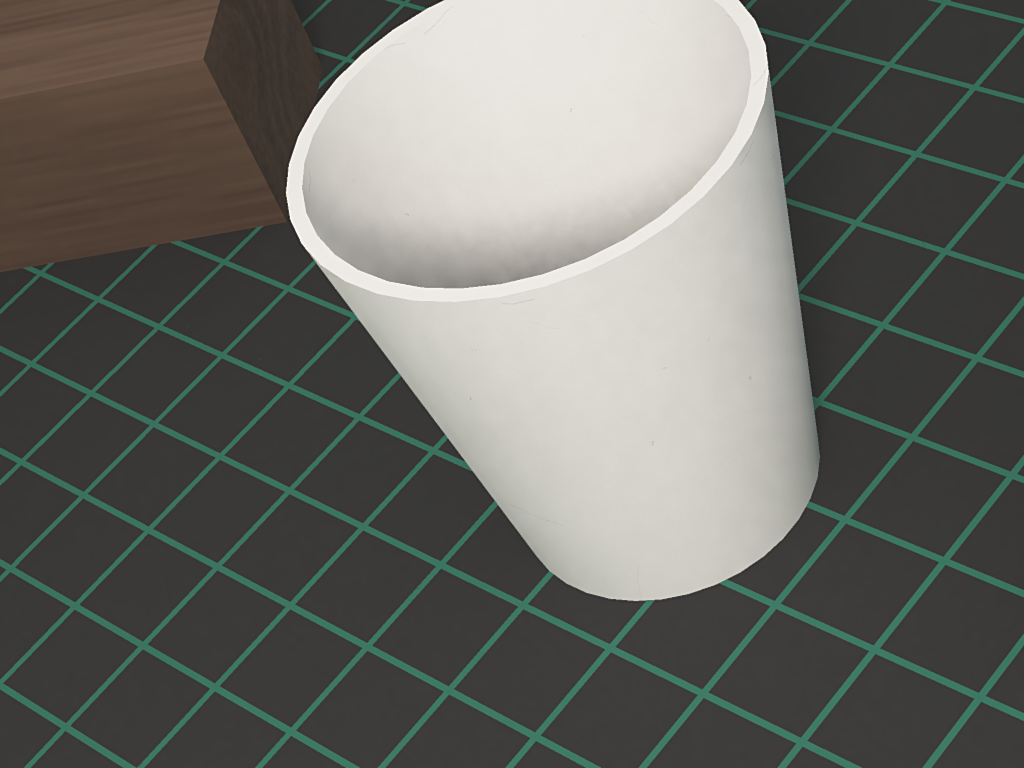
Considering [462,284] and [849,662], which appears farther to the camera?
[462,284]

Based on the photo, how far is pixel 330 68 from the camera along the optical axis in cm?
63.5

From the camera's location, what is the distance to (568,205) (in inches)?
19.43

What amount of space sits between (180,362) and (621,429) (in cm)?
16.8

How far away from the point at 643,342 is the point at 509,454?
1.58 inches

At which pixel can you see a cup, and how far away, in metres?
[615,351], 0.420 metres

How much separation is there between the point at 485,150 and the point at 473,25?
2.6cm

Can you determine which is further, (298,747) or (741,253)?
(298,747)

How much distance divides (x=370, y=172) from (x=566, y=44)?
0.147 feet

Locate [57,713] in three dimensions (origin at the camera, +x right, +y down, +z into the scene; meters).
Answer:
(-0.093, 0.067, 0.509)

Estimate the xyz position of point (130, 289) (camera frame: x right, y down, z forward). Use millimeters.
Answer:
(-91, -23, 598)

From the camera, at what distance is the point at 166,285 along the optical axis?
59.5cm

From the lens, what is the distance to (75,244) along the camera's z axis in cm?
61.0

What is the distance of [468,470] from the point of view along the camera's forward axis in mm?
520

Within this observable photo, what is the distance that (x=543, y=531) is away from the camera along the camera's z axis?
1.543 feet

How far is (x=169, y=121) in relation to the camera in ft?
1.894

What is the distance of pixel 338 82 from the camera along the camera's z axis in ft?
1.510

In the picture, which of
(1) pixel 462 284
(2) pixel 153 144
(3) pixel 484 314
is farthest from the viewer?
(2) pixel 153 144
